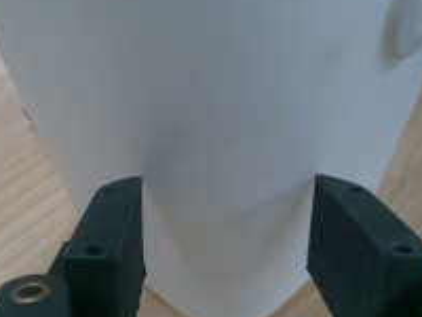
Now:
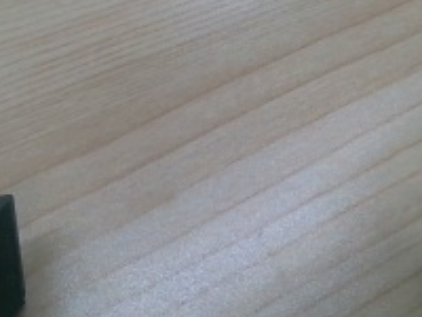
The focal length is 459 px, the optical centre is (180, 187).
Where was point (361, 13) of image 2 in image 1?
out of view
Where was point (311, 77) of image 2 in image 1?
out of view
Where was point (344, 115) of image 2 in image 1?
out of view
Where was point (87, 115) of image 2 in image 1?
out of view
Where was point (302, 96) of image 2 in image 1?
out of view
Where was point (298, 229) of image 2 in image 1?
out of view
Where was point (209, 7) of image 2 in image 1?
out of view
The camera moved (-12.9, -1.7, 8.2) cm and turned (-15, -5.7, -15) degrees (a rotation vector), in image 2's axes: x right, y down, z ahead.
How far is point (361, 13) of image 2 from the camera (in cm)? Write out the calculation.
Same point in image 1: out of view, so can't triangulate
Depth: about 13.1 cm
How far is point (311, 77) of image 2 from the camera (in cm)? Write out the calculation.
Same point in image 1: out of view, so can't triangulate
Depth: about 12.1 cm
